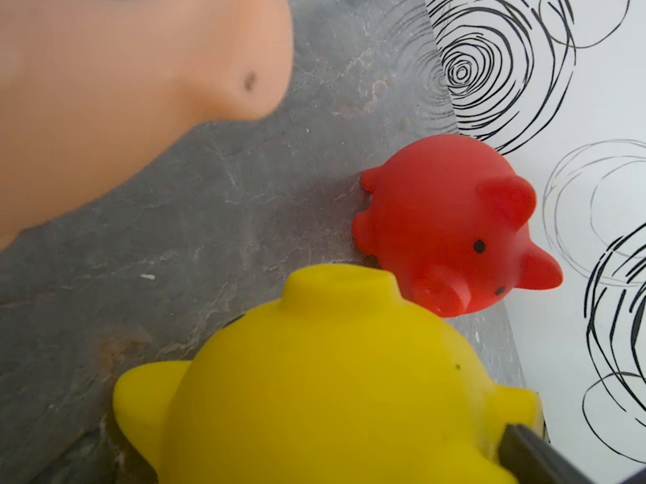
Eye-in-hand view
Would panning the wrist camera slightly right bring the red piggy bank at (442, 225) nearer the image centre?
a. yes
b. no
a

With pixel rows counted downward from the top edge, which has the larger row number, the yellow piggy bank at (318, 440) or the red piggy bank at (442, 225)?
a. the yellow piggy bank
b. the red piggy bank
a

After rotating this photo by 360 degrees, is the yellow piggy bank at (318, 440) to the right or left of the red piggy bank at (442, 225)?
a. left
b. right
a

